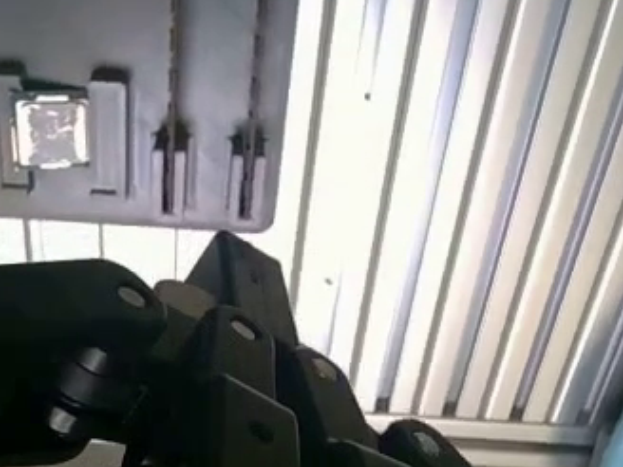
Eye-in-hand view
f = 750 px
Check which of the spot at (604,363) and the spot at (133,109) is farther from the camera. The spot at (604,363), I'd say.
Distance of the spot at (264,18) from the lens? It's about 337 millimeters away.
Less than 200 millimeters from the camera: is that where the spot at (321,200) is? No.
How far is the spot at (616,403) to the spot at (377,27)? Close to 264 millimeters.
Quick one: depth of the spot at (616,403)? It's 455 millimeters away.
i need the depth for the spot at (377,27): Looks like 350 millimeters.
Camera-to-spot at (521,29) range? It's about 356 millimeters away.
